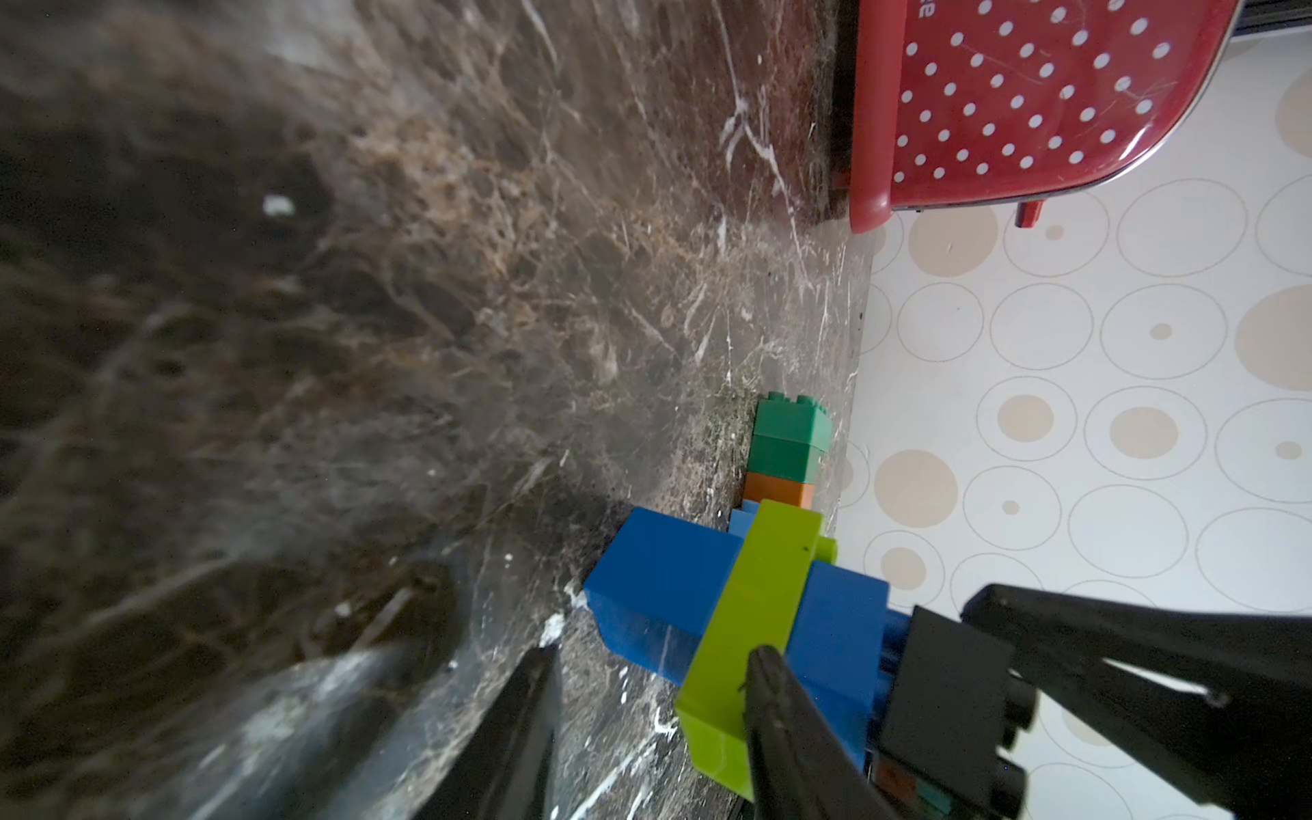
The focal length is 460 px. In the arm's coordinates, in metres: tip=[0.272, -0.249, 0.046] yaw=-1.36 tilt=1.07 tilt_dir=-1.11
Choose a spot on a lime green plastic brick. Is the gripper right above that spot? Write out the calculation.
Lime green plastic brick: at (754, 616)
Going straight down, the gripper lands at: (521, 611)
Error right in the image ≈ 0.030 m
Error up in the image ≈ -0.003 m
Image right, in the arm's axes = (cos(yaw), sin(yaw)) = (cos(-1.36), sin(-1.36)) = (0.209, -0.978)
Image up, in the arm's axes = (-sin(yaw), cos(yaw)) = (0.978, 0.209)
Move = error right * image right + error up * image up = 0.030 * (0.209, -0.978) + (-0.003) * (0.978, 0.209) = (0.003, -0.030) m
Goal = tip + move = (0.272, -0.249) + (0.003, -0.030) = (0.275, -0.279) m
Length of the move = sqrt(0.003^2 + (-0.030)^2) = 0.030 m
Lined up (within 0.02 m)? 0.030 >= 0.02, so no
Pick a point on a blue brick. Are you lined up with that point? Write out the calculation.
Blue brick: at (653, 588)
Going straight down, the gripper lands at: (521, 611)
Error right in the image ≈ 0.029 m
Error up in the image ≈ -0.004 m
Image right, in the arm's axes = (cos(yaw), sin(yaw)) = (cos(-1.36), sin(-1.36)) = (0.209, -0.978)
Image up, in the arm's axes = (-sin(yaw), cos(yaw)) = (0.978, 0.209)
Move = error right * image right + error up * image up = 0.029 * (0.209, -0.978) + (-0.004) * (0.978, 0.209) = (0.002, -0.029) m
Goal = tip + move = (0.272, -0.249) + (0.002, -0.029) = (0.274, -0.278) m
Length of the move = sqrt(0.002^2 + (-0.029)^2) = 0.029 m
Lined up (within 0.02 m)? 0.029 >= 0.02, so no
